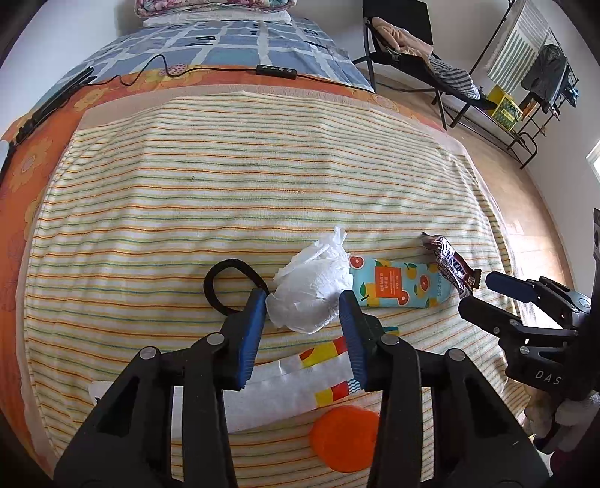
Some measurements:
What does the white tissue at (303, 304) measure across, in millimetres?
Approximately 52 mm
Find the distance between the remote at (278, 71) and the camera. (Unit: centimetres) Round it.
Approximately 30 cm
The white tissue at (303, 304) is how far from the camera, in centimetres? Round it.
Approximately 11 cm
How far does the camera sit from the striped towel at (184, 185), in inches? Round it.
Approximately 6 in
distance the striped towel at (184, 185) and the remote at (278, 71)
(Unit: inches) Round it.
Approximately 11 in
